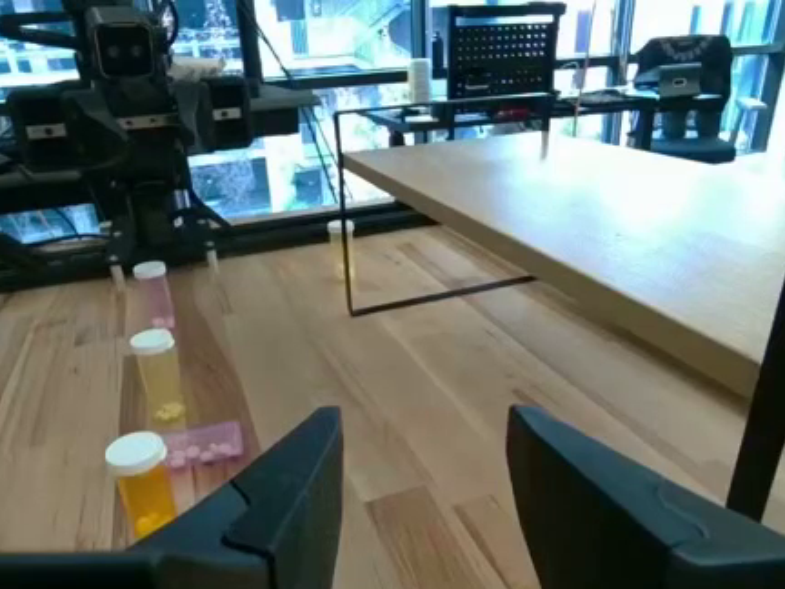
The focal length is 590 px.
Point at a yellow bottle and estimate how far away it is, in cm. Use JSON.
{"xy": [135, 453], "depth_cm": 27.3}
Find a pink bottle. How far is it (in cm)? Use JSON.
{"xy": [162, 311], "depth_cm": 56.3}
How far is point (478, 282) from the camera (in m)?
0.600
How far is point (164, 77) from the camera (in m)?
0.507
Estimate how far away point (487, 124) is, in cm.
246.0
